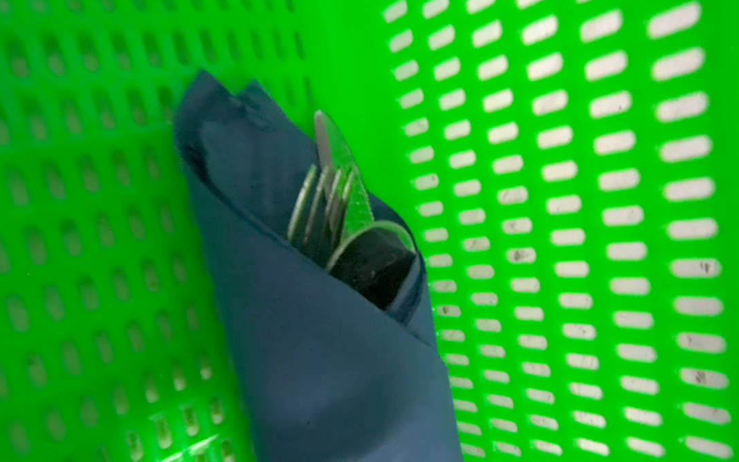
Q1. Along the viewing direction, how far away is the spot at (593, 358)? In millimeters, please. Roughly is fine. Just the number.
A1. 112

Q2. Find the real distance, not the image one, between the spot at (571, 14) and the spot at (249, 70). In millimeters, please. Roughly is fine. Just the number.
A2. 77

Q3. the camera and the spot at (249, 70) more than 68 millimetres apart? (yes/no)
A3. yes

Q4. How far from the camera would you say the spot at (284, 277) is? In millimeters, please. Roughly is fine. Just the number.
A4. 103

